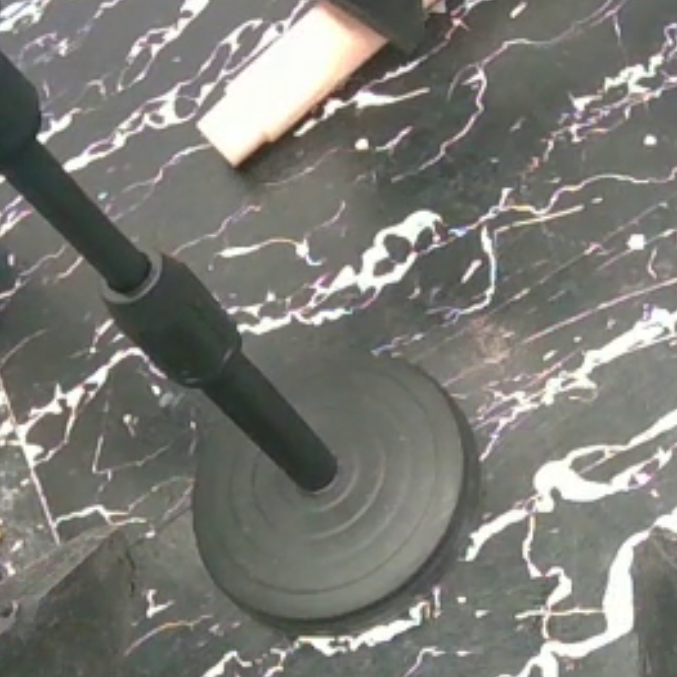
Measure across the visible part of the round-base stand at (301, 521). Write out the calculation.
Actual span ≈ 10.8 cm
Edge pixels: (211, 577), (466, 422)
Span in the image = √((466 - 211)² + (577 - 422)²) = 298 px
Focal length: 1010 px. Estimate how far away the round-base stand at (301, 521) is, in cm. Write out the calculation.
Distance from the camera = focal length · actual span / span in the image = 1010 · 10.8 / 298 = 36.6 cm
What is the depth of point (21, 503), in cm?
42.7
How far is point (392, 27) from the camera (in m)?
0.44
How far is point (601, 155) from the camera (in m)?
0.41
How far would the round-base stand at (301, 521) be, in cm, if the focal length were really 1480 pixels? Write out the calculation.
Distance from the camera = focal length · actual span / span in the image = 1480 · 10.8 / 298 = 53.6 cm
